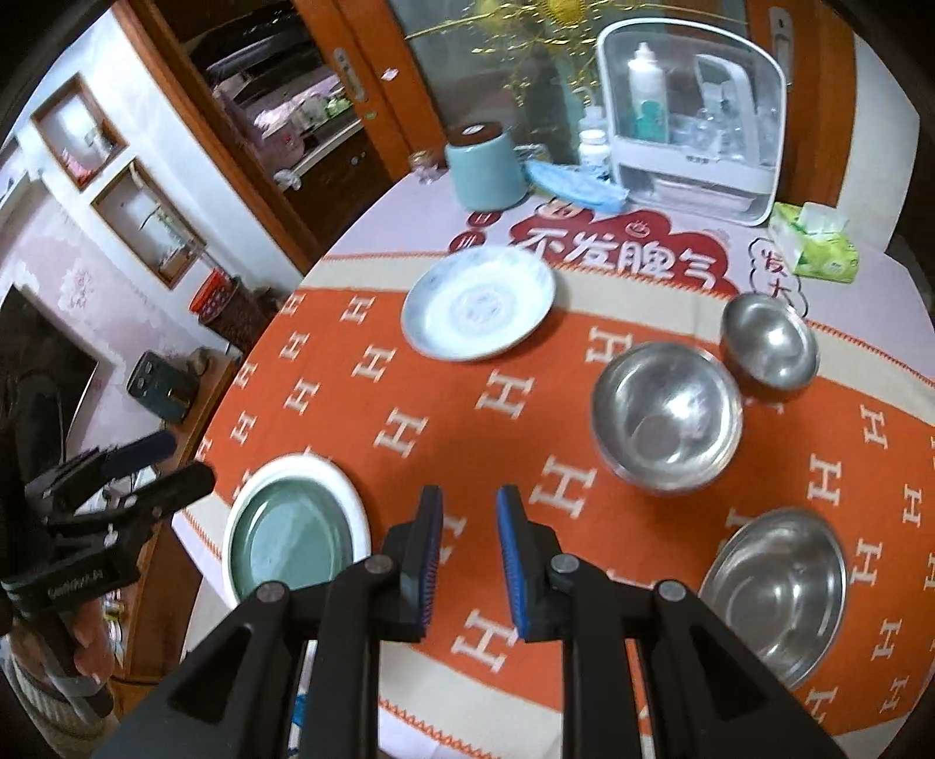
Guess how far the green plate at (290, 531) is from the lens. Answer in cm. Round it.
Approximately 34 centimeters.
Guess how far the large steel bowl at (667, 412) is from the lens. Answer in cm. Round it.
Approximately 26 centimeters.
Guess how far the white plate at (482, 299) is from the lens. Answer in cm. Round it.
Approximately 41 centimeters.
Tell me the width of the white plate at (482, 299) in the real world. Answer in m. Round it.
Approximately 0.18 meters.
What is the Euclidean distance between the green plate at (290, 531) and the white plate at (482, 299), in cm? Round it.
Approximately 35 centimeters.
